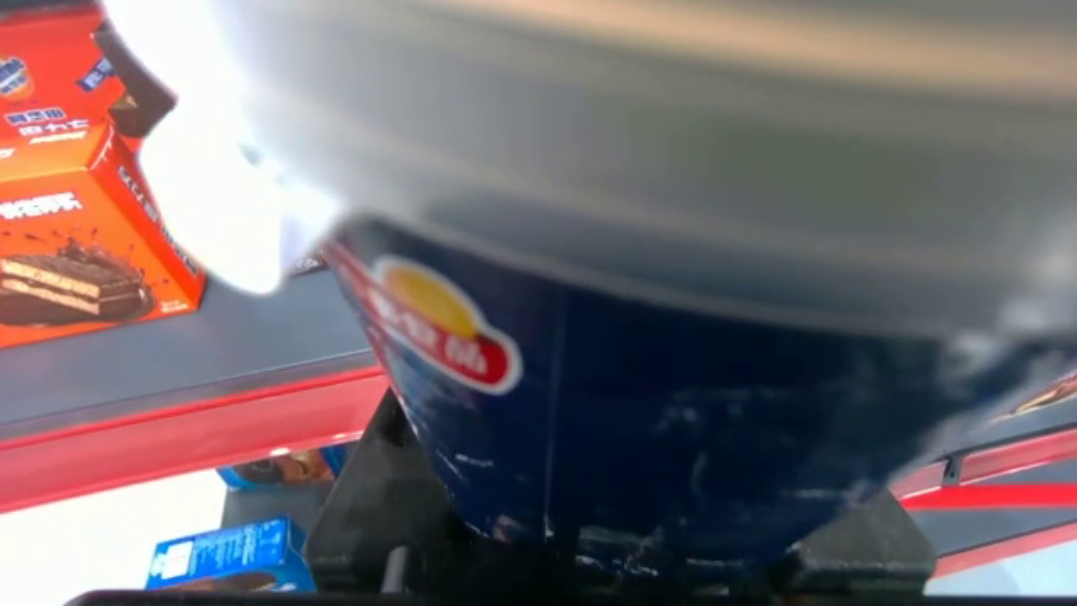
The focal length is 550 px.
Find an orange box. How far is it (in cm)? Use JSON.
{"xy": [98, 271], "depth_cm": 26.9}
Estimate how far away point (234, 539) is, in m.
0.51
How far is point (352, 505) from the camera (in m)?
0.07
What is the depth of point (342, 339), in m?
0.28
